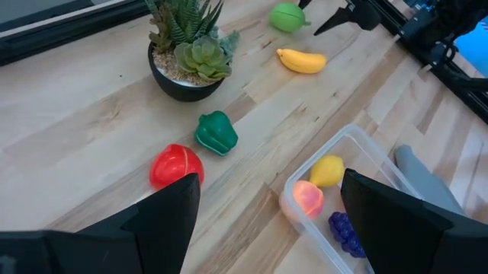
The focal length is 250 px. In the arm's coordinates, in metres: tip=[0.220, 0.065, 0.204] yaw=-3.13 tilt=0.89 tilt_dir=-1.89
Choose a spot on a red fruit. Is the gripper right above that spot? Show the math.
Red fruit: pixel (177, 163)
Going straight down, the gripper lands at: (187, 234)
Gap right in the picture ≈ -0.026 m
Gap up in the picture ≈ 0.065 m
Picture right, in the arm's axes = (cos(yaw), sin(yaw)) = (cos(-3.13), sin(-3.13)) = (-1.000, -0.012)
Picture up, in the arm's axes = (-sin(yaw), cos(yaw)) = (0.012, -1.000)
Move = gap right × picture right + gap up × picture up = -0.026 × (-1.000, -0.012) + 0.065 × (0.012, -1.000) = (0.027, -0.065) m
New position = tip + move = (0.220, 0.065) + (0.027, -0.065) = (0.247, 0.000) m
Distance to move = √(0.027² + (-0.065)²) = 0.070 m
Lined up (within 0.02 m)? 0.070 ≥ 0.02, so no
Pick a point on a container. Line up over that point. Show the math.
Container: pixel (348, 149)
Going straight down, the gripper lands at: (187, 234)
Gap right in the picture ≈ 0.254 m
Gap up in the picture ≈ 0.146 m
Picture right, in the arm's axes = (cos(yaw), sin(yaw)) = (cos(-3.13), sin(-3.13)) = (-1.000, -0.012)
Picture up, in the arm's axes = (-sin(yaw), cos(yaw)) = (0.012, -1.000)
Move = gap right × picture right + gap up × picture up = 0.254 × (-1.000, -0.012) + 0.146 × (0.012, -1.000) = (-0.252, -0.149) m
New position = tip + move = (0.220, 0.065) + (-0.252, -0.149) = (-0.032, -0.084) m
Distance to move = √((-0.252)² + (-0.149)²) = 0.293 m
Already lined up (within 0.02 m)? 0.293 ≥ 0.02, so no
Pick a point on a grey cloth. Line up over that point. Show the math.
Grey cloth: pixel (428, 183)
Going straight down, the gripper lands at: (187, 234)
Gap right in the picture ≈ 0.396 m
Gap up in the picture ≈ 0.095 m
Picture right, in the arm's axes = (cos(yaw), sin(yaw)) = (cos(-3.13), sin(-3.13)) = (-1.000, -0.012)
Picture up, in the arm's axes = (-sin(yaw), cos(yaw)) = (0.012, -1.000)
Move = gap right × picture right + gap up × picture up = 0.396 × (-1.000, -0.012) + 0.095 × (0.012, -1.000) = (-0.395, -0.100) m
New position = tip + move = (0.220, 0.065) + (-0.395, -0.100) = (-0.175, -0.035) m
Distance to move = √((-0.395)² + (-0.100)²) = 0.407 m
Already lined up (within 0.02 m)? 0.407 ≥ 0.02, so no
